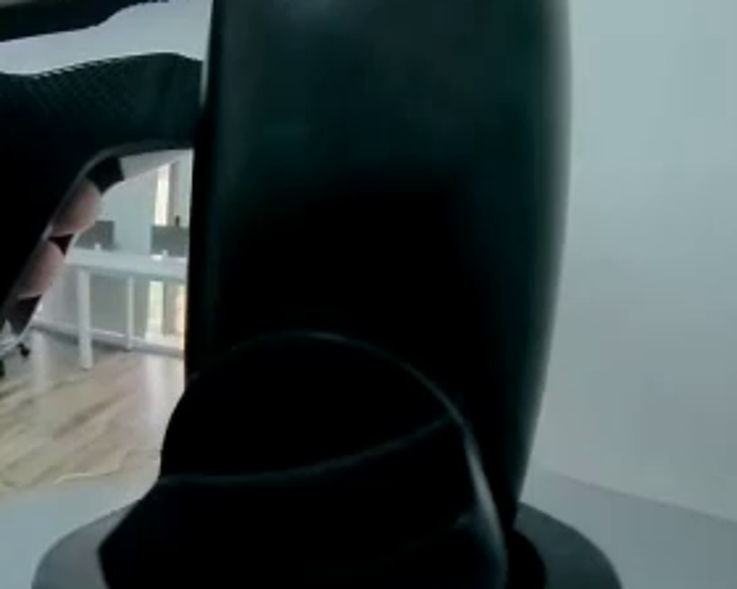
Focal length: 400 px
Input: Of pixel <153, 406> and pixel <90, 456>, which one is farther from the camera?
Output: Pixel <153, 406>
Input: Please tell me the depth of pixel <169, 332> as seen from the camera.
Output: 9.6 feet
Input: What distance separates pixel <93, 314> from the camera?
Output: 9.0 feet
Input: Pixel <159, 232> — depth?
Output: 8.9 feet
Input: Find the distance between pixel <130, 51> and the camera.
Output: 8.0 feet
